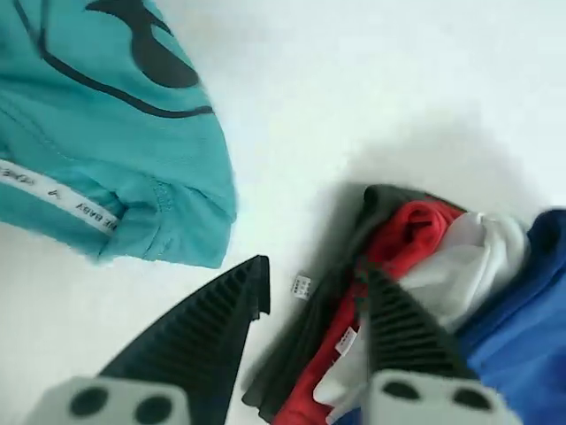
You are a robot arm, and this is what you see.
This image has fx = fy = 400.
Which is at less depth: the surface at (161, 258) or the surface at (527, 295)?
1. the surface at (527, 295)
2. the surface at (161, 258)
1. the surface at (527, 295)
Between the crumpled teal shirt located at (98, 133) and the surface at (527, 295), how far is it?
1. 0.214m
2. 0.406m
1. 0.214m
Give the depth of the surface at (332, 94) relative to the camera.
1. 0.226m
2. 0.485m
1. 0.226m
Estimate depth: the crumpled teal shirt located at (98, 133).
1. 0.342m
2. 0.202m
2. 0.202m
